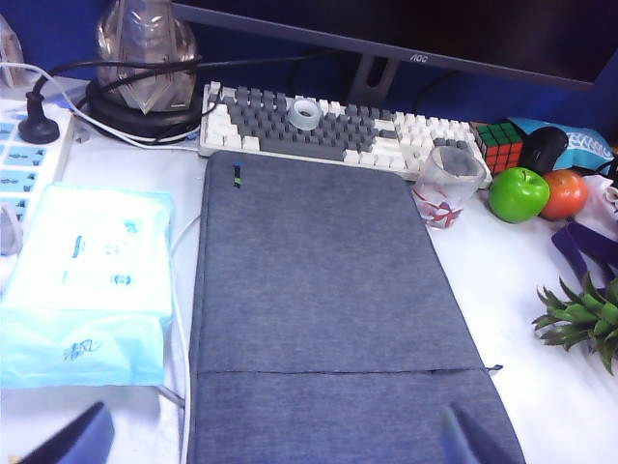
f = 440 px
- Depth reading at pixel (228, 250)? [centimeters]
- 44.8 centimeters
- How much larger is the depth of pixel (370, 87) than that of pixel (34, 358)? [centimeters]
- 39.0 centimeters
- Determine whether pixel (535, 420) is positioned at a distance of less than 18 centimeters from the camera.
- nope
